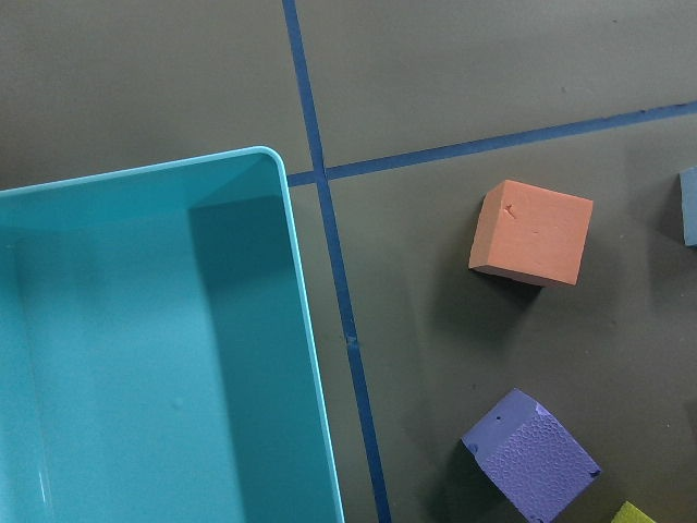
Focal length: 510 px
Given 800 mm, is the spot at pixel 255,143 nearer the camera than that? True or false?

true

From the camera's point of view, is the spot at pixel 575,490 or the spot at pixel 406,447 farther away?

spot at pixel 406,447

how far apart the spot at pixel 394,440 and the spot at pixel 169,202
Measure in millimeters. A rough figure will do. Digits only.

251

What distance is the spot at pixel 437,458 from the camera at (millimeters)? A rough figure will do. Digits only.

397

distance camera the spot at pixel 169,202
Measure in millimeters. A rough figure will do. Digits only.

378

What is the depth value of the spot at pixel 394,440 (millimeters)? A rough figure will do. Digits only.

397

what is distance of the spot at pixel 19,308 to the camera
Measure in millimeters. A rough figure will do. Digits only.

395

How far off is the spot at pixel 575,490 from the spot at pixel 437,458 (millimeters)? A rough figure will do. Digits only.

101

